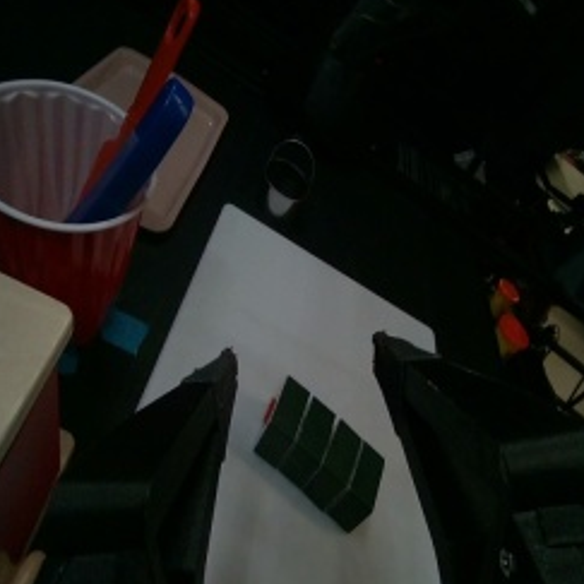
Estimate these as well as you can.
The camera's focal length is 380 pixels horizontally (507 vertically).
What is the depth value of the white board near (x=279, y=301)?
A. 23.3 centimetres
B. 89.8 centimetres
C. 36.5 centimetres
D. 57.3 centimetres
C
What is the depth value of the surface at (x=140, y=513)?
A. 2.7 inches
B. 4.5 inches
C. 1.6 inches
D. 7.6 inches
A
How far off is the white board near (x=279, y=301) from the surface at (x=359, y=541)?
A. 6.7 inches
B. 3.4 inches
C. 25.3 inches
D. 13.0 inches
A
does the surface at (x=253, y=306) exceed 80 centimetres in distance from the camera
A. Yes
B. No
B
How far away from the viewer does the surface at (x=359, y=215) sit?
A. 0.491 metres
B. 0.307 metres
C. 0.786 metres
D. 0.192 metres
A
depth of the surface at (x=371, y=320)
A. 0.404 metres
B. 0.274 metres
A
